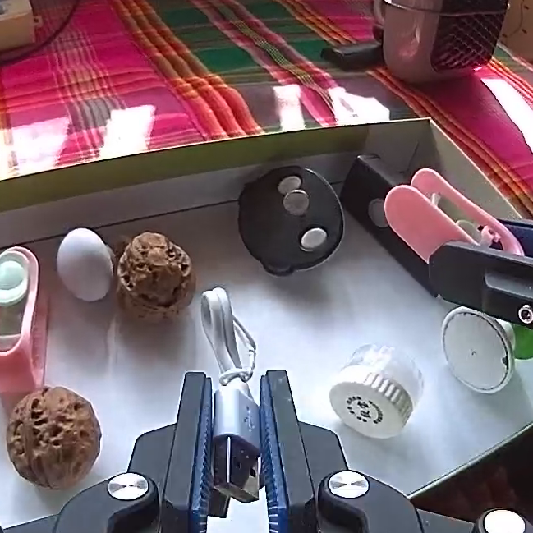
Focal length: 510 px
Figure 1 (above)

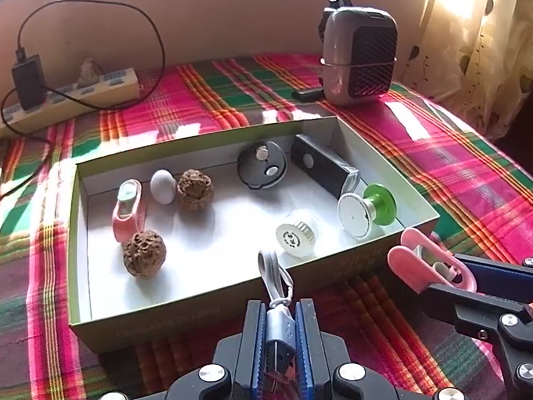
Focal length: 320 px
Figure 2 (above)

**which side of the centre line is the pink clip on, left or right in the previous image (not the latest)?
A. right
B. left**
B

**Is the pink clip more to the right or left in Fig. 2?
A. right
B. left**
A

